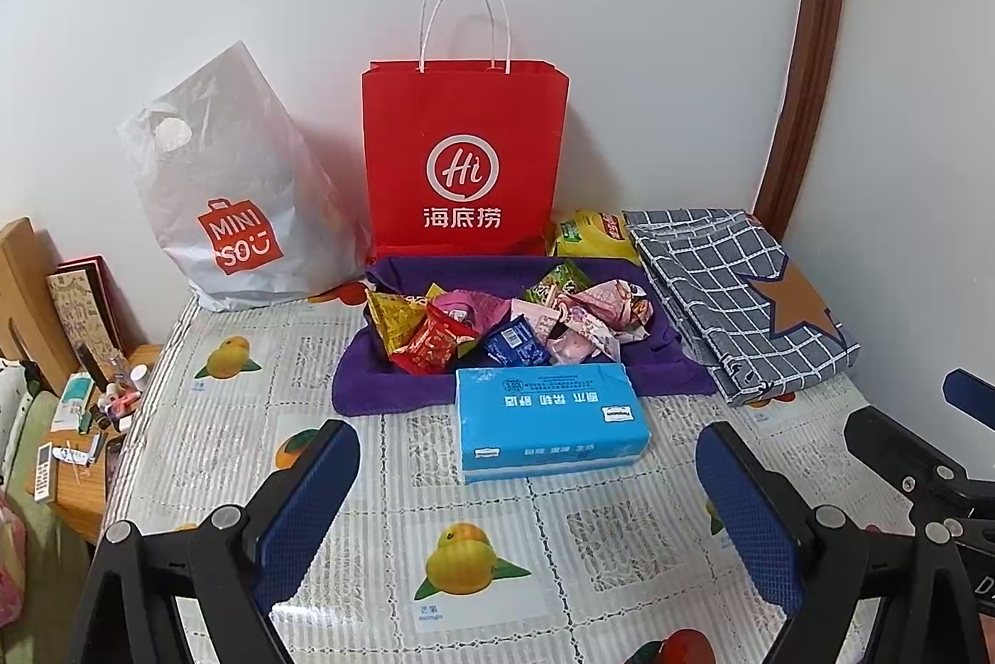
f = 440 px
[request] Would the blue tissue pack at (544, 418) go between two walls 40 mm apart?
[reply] Nope
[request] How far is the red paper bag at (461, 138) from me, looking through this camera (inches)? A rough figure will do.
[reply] It's about 18 in away.
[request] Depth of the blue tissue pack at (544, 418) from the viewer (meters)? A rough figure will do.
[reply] The depth is 0.34 m.
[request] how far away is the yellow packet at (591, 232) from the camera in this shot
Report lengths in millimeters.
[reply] I'd estimate 620 mm.
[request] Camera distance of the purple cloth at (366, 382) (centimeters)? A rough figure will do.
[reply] I'd estimate 38 cm.
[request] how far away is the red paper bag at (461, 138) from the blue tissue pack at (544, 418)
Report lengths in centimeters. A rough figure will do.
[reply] Just about 32 cm.
